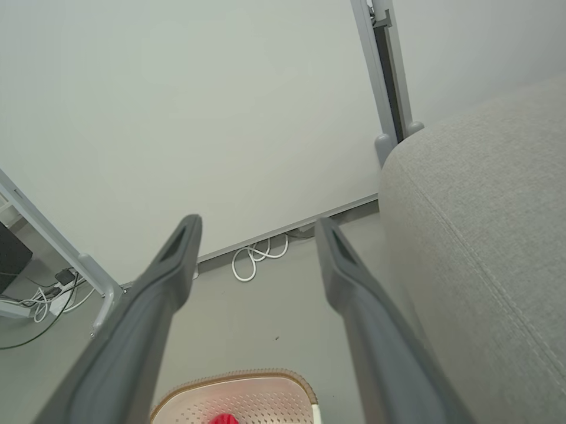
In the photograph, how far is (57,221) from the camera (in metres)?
0.793

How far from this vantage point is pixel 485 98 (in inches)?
27.48

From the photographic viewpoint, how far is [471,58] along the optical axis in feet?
2.112

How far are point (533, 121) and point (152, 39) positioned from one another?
0.660 m

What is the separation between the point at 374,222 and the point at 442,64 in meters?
0.420

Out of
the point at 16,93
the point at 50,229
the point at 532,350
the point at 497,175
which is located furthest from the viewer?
the point at 50,229

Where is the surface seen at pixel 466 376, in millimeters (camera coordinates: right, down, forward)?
(167, 150, 268)

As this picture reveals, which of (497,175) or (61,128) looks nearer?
(497,175)

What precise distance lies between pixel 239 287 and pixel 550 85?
0.771 metres

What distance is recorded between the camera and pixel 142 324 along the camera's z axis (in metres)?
0.064

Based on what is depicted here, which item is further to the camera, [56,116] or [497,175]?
[56,116]

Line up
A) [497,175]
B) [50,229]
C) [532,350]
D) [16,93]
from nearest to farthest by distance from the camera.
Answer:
[532,350] → [497,175] → [16,93] → [50,229]

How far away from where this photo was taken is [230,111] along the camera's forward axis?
0.667 m

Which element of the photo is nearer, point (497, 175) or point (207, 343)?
point (497, 175)

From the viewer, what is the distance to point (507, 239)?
0.820 ft

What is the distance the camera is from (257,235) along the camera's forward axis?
2.858 feet

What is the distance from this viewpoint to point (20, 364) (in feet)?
3.022

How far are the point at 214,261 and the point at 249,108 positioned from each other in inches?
21.57

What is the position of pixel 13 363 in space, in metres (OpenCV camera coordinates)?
(-0.979, 0.556, 0.939)

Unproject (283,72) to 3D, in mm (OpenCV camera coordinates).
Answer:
(0, -307, 633)

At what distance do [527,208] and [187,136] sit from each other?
2.132 ft

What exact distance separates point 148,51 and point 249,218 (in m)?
0.479

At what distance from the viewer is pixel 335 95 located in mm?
669
